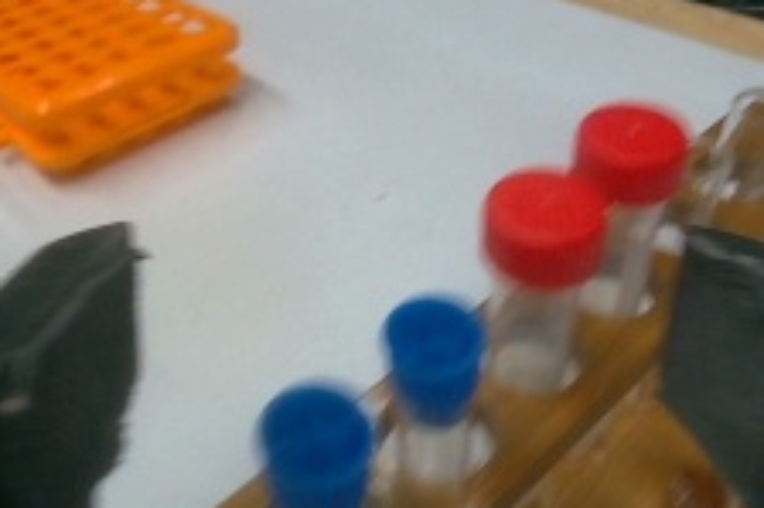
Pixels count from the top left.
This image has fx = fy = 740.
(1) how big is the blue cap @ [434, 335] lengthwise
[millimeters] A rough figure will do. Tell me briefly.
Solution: I'd say 20 mm.
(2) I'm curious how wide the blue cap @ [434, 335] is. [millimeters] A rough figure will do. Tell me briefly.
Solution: Around 14 mm, I'd say.
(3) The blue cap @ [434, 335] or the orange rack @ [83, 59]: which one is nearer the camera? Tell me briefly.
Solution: The blue cap, by the look of it.
